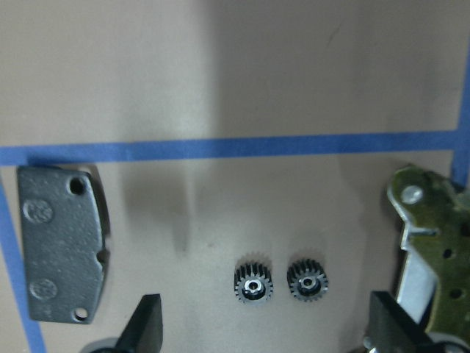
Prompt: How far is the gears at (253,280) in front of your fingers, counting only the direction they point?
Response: Approx. 2.9 cm.

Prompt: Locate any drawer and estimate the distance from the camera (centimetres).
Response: Not in the image.

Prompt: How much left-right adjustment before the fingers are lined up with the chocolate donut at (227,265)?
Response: No chocolate donut in view.

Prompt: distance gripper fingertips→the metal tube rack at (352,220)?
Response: No metal tube rack visible.

